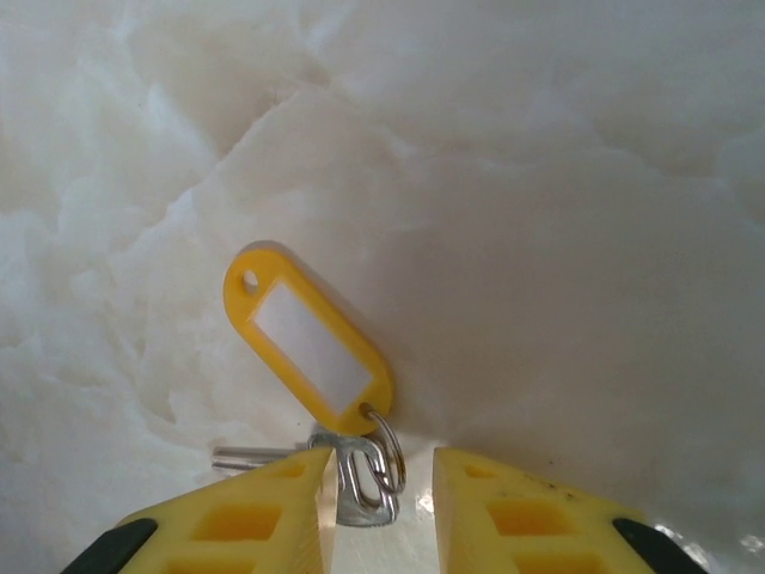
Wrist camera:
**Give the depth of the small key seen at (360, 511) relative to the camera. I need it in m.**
0.110 meters

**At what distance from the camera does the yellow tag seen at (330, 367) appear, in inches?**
4.1 inches

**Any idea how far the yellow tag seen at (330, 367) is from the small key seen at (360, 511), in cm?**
3.5 centimeters

